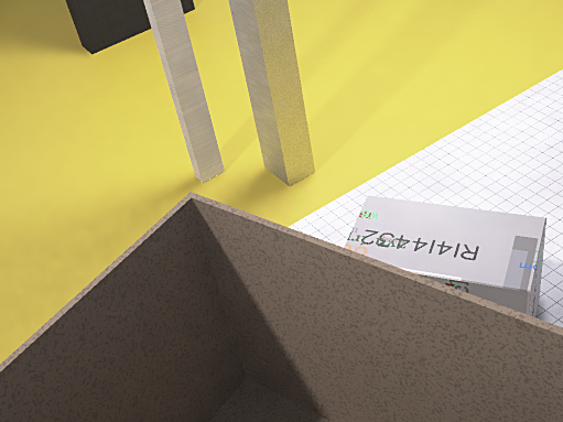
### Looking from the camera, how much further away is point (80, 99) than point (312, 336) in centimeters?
By about 208.5 cm.

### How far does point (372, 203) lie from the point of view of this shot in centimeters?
Estimated at 54.6 cm.

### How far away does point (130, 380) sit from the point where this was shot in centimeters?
Estimated at 43.2 cm.

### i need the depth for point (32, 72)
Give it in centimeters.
Its depth is about 273.9 cm.

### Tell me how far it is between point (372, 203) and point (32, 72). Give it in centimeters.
Roughly 244.6 cm in a straight line.

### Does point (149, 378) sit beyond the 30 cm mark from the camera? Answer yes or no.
Yes.

